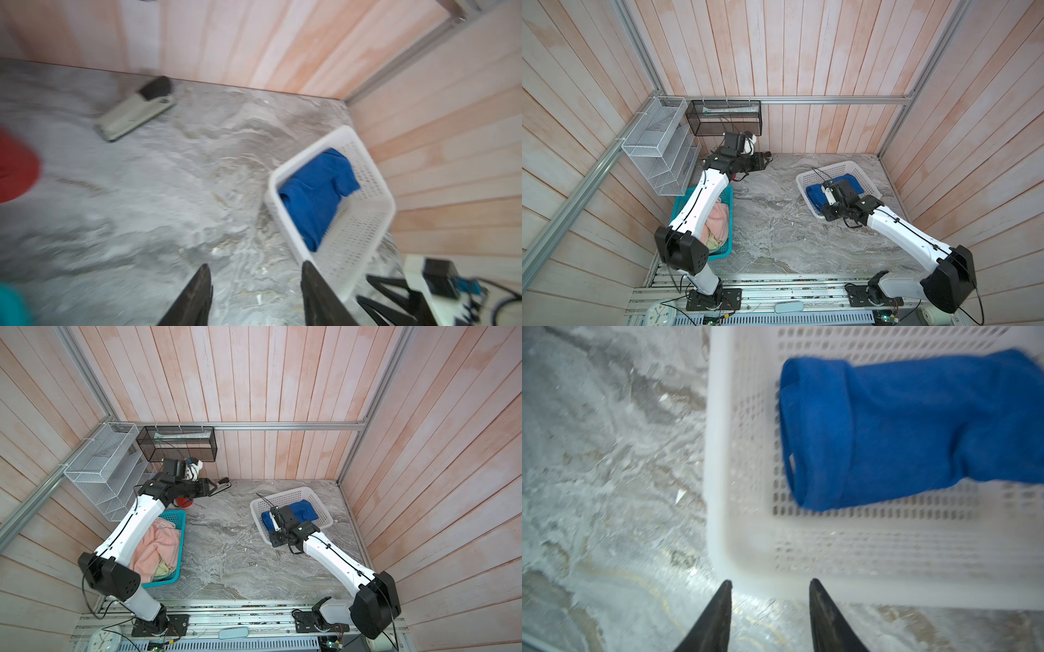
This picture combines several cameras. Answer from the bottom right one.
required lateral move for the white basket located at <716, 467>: left
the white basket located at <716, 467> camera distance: 14.2 centimeters
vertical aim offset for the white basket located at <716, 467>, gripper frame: up 3.5 centimeters
